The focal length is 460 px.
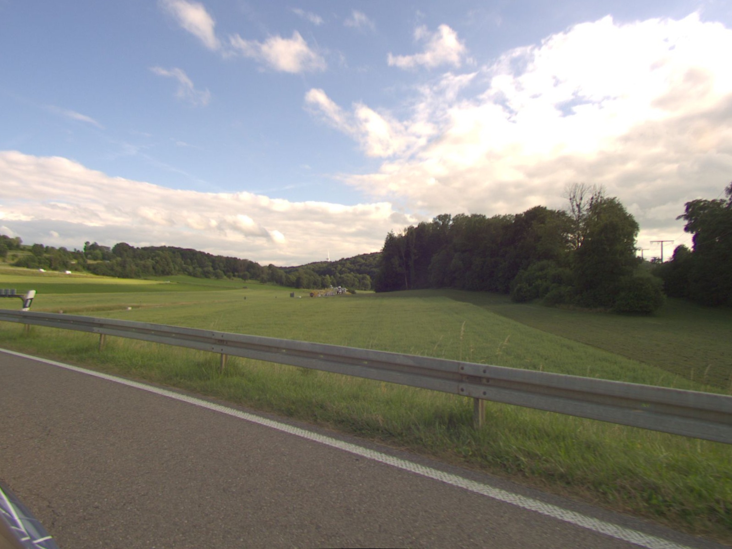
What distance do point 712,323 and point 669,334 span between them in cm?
2504

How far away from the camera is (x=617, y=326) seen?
7138 cm

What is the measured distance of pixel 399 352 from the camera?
4352cm

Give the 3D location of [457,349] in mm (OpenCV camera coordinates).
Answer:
(8997, 7213, 44870)

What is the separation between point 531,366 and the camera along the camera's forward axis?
3609 centimetres

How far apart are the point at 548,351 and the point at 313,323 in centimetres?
3889

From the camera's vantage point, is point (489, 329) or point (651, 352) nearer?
point (651, 352)

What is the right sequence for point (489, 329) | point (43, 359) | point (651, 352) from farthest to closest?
1. point (489, 329)
2. point (651, 352)
3. point (43, 359)

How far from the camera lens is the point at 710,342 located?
5353 centimetres

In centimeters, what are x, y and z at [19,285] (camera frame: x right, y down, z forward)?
(-864, 26, 1141)

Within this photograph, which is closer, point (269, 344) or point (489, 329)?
point (269, 344)

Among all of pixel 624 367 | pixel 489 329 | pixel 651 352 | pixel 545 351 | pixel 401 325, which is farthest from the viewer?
pixel 401 325

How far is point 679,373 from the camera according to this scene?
121 feet

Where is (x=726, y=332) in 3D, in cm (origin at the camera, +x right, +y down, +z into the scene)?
(4945, 776, 6241)

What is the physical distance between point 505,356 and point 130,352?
112ft

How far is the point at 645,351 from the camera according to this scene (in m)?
48.3

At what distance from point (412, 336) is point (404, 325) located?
1198cm

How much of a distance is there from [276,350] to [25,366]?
3662cm

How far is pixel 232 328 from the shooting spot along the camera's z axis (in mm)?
66866

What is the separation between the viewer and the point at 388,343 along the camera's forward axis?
162ft

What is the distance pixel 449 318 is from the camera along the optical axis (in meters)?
79.4

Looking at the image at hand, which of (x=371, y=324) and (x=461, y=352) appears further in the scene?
(x=371, y=324)

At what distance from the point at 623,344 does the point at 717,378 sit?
1889cm
